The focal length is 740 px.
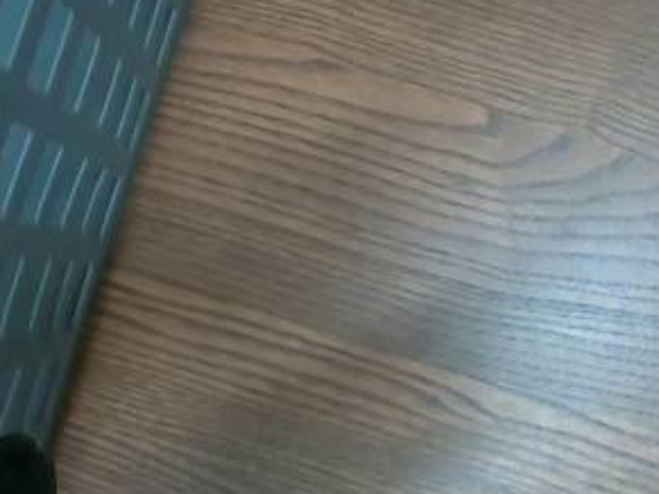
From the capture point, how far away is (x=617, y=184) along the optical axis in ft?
1.095

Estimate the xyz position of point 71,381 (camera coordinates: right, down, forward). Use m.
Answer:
(-0.114, 0.060, 0.351)

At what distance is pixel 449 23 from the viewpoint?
1.143 ft

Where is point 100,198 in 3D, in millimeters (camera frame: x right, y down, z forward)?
(-92, -20, 316)

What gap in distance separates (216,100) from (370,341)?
0.134 meters

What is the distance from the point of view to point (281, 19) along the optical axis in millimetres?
357

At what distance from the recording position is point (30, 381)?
299mm

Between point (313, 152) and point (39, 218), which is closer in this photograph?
point (39, 218)

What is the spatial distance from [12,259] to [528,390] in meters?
0.216

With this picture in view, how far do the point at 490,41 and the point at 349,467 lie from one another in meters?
0.210

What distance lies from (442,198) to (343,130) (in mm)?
57

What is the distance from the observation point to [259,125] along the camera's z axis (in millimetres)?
353

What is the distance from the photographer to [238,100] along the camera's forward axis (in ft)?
1.166

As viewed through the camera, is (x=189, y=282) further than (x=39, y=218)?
Yes

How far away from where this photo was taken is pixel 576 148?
13.27 inches

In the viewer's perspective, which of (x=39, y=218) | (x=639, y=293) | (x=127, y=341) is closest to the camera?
(x=39, y=218)

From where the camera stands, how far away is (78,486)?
0.348 meters

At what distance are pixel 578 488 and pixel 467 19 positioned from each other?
0.741 feet

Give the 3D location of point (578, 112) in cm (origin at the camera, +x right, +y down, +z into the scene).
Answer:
(12.0, -6.5, 33.8)

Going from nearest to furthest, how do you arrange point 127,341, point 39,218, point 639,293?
point 39,218
point 639,293
point 127,341

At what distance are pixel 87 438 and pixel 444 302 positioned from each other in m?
0.172

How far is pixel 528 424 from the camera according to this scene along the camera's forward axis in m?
0.329
